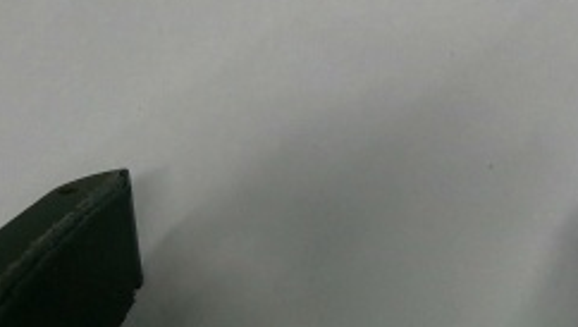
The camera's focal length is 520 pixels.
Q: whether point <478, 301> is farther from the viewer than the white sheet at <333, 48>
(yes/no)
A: No.
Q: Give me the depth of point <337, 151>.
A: About 11.7 cm.
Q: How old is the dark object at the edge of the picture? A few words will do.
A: Can't tell from the photo.
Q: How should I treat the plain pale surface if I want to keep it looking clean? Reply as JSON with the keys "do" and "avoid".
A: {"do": "touch it lightly with clean, dry hands", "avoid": "dragging dirty or sharp things across it"}
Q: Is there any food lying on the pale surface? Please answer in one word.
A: No
